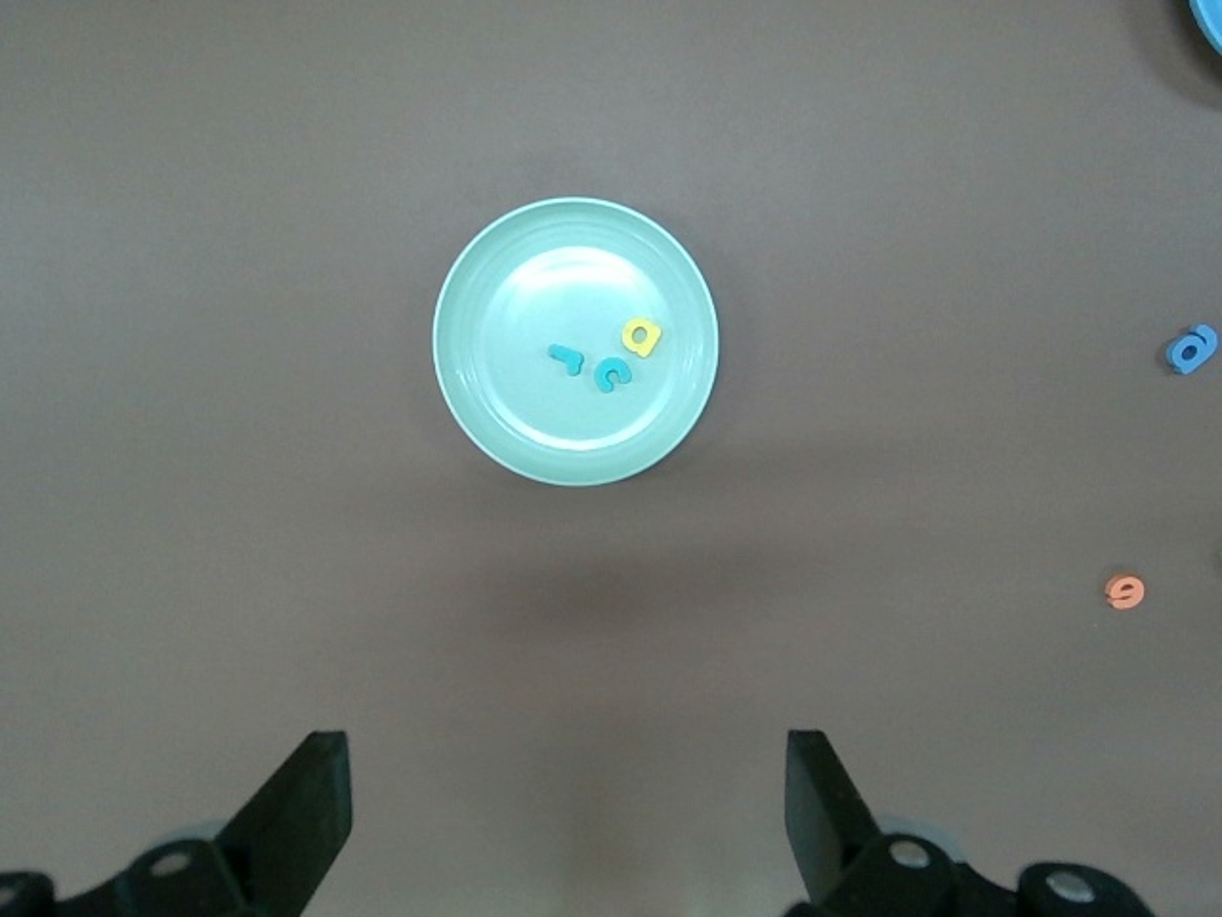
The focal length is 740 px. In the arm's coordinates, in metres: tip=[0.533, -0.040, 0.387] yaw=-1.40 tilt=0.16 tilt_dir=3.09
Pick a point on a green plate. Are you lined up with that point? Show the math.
Green plate: at (575, 325)
Spot straight below the gripper: (620, 426)
Error right in the picture: about -0.030 m
Error up in the picture: about 0.072 m
Picture right, in the arm's axes = (cos(yaw), sin(yaw)) = (cos(-1.40), sin(-1.40)) = (0.170, -0.985)
Picture up, in the arm's axes = (-sin(yaw), cos(yaw)) = (0.985, 0.170)
Move = error right * picture right + error up * picture up = -0.030 * (0.170, -0.985) + 0.072 * (0.985, 0.170) = (0.066, 0.042) m
Goal = tip + move = (0.533, -0.040) + (0.066, 0.042) = (0.599, 0.002) m
Length of the move = sqrt(0.066^2 + 0.042^2) = 0.078 m
Lined up (within 0.02 m)? 0.078 >= 0.02, so no
